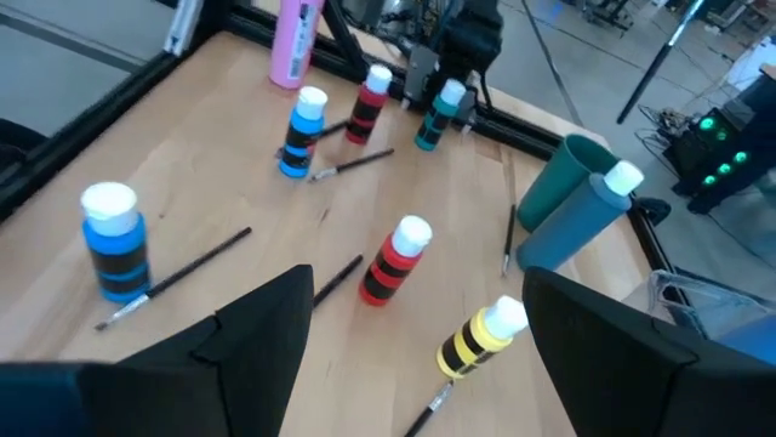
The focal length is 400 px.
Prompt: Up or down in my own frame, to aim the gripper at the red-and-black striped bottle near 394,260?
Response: Down

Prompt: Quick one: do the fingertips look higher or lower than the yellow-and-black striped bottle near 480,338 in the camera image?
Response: Higher

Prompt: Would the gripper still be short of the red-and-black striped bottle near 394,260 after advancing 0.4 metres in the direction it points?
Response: No

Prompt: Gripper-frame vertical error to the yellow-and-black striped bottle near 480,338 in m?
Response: Down by 0.141 metres

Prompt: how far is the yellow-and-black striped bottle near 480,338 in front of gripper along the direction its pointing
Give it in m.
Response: 0.157 metres

